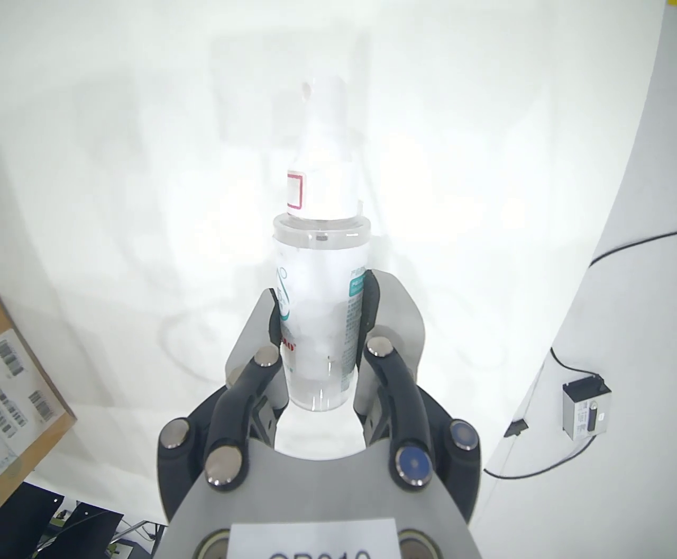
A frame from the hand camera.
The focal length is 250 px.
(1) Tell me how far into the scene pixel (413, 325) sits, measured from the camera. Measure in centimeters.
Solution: 9.5 cm, roughly.
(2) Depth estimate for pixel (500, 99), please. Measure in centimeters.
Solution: It's 9.6 cm away.
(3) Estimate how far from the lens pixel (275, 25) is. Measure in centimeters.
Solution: Its depth is about 9.2 cm.
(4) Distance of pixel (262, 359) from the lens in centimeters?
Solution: Roughly 8.4 cm.
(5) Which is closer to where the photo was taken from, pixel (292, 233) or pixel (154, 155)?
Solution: Pixel (292, 233) is nearer.
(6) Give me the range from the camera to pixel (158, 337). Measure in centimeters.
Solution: Estimated at 17.2 cm.
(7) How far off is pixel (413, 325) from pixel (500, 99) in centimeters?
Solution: Around 9.8 cm, point to point.
